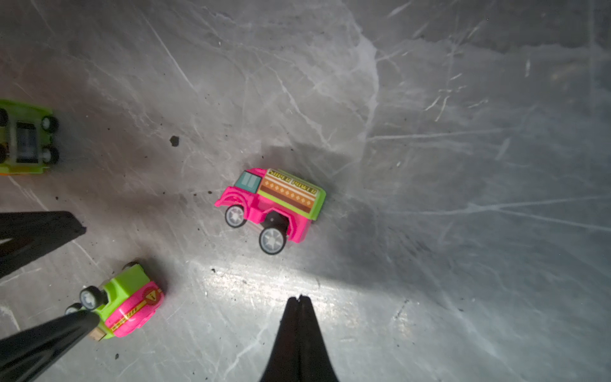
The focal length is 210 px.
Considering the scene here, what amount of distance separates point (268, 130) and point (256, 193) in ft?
0.140

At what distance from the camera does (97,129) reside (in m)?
0.157

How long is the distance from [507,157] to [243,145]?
5.59 inches

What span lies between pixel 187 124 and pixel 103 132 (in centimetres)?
7.0

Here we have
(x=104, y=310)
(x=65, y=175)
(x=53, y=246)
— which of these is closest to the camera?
(x=53, y=246)

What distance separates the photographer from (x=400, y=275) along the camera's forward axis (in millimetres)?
120

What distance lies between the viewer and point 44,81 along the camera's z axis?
0.166 metres

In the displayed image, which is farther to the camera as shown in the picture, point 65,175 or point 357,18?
point 65,175

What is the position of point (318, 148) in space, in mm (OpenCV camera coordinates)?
(12, -20, 126)

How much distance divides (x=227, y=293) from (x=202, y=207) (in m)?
0.056

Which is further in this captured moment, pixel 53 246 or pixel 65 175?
pixel 65 175

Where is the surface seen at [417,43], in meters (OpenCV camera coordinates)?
(0.063, -0.070, 0.113)

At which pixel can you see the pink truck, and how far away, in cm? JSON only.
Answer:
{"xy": [270, 205], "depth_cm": 10.6}

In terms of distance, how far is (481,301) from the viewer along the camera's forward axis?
0.112m

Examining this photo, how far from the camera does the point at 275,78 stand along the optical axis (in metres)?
0.129

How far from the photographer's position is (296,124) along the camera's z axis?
0.419 feet

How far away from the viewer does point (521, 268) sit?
10.8 cm

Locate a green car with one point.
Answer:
(26, 139)

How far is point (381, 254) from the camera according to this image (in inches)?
4.77
